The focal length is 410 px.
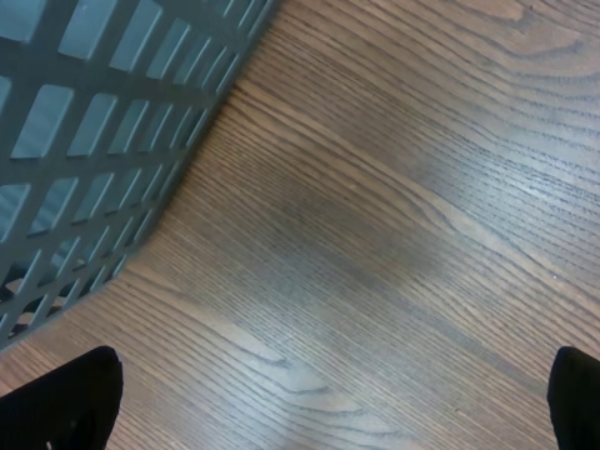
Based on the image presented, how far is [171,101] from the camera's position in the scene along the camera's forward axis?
0.722 ft

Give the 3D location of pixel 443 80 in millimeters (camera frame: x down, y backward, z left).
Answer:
(-92, -252, -91)

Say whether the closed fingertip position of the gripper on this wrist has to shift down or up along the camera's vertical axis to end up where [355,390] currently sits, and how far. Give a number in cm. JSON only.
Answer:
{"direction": "down", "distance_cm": 8.9}

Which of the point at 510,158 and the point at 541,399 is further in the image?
the point at 510,158

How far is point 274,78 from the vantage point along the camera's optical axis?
0.276 metres

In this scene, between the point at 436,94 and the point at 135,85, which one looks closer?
the point at 135,85

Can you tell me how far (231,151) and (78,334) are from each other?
205 mm

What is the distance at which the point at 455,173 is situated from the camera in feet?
0.848

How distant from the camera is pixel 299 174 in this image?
28.3 centimetres

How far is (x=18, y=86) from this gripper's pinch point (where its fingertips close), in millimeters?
123

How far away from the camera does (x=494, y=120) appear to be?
0.248 metres

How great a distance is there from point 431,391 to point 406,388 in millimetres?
18

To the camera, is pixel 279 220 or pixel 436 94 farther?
pixel 279 220

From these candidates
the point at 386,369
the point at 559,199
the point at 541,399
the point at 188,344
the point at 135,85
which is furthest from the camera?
the point at 188,344

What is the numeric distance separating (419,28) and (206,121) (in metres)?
0.152

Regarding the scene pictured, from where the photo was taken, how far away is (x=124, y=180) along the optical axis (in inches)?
9.11

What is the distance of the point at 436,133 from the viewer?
0.257 metres

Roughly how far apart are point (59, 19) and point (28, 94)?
2.5 cm

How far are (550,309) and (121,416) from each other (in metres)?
0.349

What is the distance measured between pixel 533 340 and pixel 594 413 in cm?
22.5

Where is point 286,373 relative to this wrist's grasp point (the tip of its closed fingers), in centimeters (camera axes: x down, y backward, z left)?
(7.9, -21.5, 1.5)

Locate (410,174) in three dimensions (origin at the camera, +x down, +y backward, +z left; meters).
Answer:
(-0.034, -0.265, -0.074)

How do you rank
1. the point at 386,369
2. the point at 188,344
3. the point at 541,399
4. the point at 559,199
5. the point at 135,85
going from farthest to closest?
1. the point at 188,344
2. the point at 386,369
3. the point at 559,199
4. the point at 135,85
5. the point at 541,399

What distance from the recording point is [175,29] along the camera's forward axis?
183mm

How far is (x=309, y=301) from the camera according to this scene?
0.296 meters

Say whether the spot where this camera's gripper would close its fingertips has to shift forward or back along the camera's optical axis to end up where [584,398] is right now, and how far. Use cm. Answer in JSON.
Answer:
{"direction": "back", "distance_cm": 2.3}

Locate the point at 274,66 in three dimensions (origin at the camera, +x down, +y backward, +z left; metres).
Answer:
(-0.107, -0.275, 0.017)
